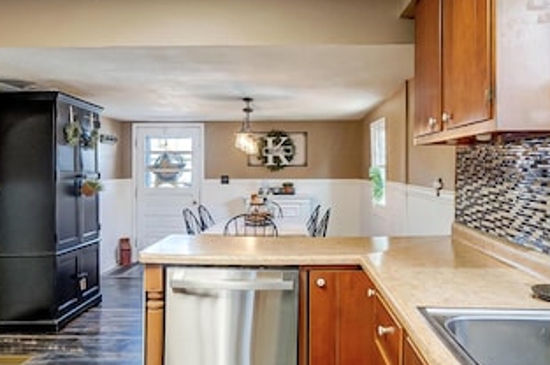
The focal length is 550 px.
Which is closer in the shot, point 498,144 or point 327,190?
point 498,144

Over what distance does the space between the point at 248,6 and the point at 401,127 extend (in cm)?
210

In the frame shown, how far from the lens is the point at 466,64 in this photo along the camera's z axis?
1.97 meters

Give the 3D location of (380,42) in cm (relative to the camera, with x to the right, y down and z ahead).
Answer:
(58, -77, 296)

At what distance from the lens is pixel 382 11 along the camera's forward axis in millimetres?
2946

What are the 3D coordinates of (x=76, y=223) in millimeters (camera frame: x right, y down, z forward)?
(-1733, 350, 4874)

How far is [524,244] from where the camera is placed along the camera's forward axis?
7.20 ft

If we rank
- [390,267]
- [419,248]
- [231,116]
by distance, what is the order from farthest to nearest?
[231,116] > [419,248] > [390,267]

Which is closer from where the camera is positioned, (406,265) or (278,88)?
(406,265)

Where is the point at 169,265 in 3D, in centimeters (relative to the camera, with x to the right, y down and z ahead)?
(-49, 38, 260)

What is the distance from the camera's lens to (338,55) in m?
3.22

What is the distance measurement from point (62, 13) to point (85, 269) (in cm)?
273

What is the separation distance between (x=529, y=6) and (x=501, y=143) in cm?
88

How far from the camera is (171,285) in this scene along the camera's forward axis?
2.59m

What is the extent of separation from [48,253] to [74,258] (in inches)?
15.1

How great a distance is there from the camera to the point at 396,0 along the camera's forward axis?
293 centimetres

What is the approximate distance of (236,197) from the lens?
7.81m

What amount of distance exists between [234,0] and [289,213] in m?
4.93

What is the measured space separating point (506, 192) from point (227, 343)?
1.43m

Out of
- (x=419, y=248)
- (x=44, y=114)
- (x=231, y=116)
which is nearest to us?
(x=419, y=248)

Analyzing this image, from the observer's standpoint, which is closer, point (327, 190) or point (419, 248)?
point (419, 248)

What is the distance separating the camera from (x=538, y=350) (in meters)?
1.53

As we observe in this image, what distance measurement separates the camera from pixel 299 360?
2.62m
